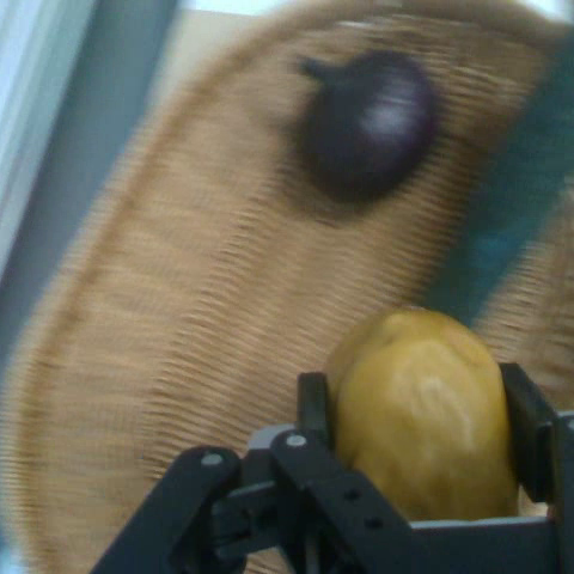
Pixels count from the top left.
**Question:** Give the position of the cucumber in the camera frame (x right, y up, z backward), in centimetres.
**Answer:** [11.4, 4.9, -30.2]

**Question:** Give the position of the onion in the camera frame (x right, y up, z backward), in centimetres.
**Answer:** [4.4, 8.2, -35.5]

